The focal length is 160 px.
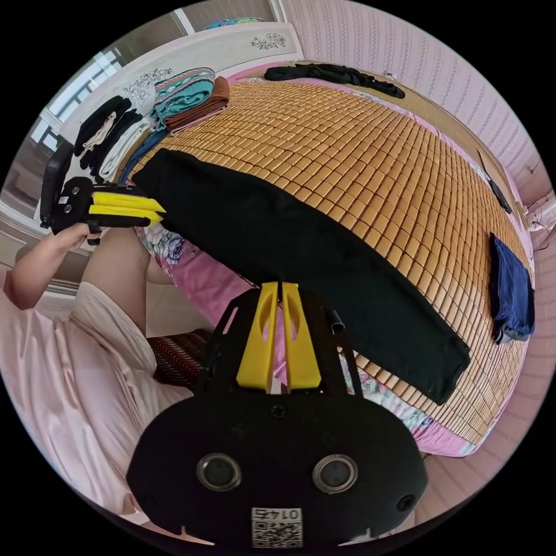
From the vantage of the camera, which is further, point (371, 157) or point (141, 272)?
point (141, 272)

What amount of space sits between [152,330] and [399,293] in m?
1.17

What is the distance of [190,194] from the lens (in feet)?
0.87

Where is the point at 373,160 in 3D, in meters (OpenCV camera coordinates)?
(0.202, -0.266, 0.254)

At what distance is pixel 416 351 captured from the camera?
0.18 metres

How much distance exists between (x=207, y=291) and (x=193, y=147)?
415mm

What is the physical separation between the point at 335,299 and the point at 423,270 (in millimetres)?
167

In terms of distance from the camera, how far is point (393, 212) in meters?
0.23

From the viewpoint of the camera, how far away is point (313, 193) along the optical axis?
252 mm

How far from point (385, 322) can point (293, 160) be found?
33.2 cm

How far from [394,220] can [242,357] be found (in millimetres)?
301

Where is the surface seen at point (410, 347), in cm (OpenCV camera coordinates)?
(19.8, 9.6, 18.7)

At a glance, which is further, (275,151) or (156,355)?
(156,355)

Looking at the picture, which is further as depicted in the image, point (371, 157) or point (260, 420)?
point (371, 157)

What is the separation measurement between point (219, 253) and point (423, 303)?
335mm

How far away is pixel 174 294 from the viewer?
0.82 meters

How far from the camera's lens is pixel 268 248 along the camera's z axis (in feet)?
0.77

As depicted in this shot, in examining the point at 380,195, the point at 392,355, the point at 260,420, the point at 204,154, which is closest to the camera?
the point at 260,420

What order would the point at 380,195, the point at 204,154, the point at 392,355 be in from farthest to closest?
the point at 204,154
the point at 380,195
the point at 392,355

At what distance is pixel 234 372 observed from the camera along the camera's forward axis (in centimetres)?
6.1

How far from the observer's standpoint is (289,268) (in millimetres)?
227

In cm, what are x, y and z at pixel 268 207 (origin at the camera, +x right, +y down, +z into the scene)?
(-1.7, -12.1, 24.2)

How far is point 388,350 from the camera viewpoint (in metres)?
0.19
